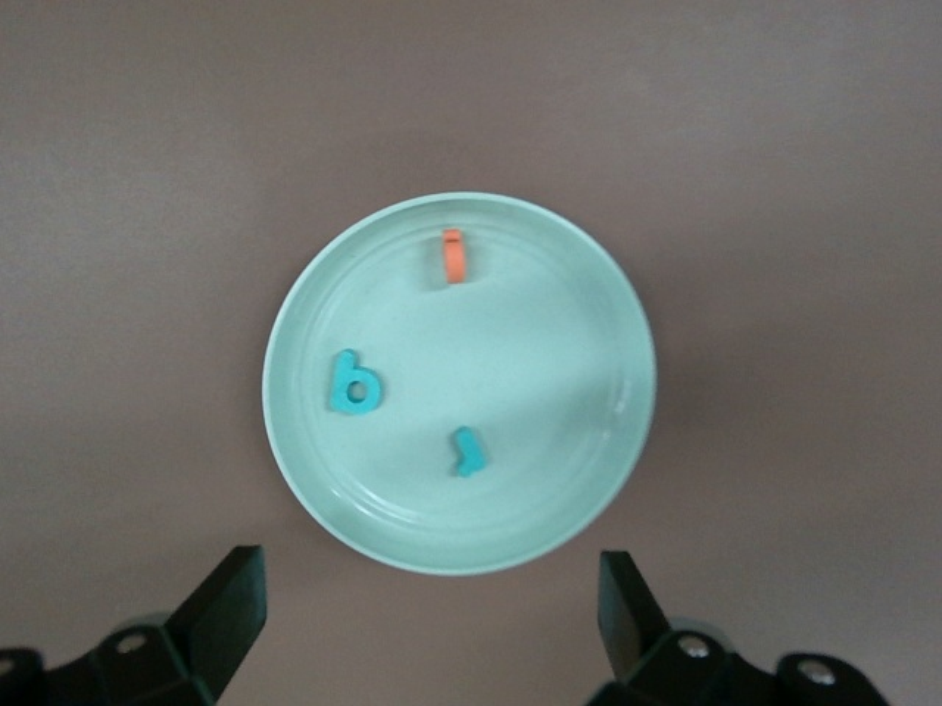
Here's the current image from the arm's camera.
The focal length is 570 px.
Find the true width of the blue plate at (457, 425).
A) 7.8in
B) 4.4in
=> A
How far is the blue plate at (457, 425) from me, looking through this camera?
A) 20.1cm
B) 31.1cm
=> B
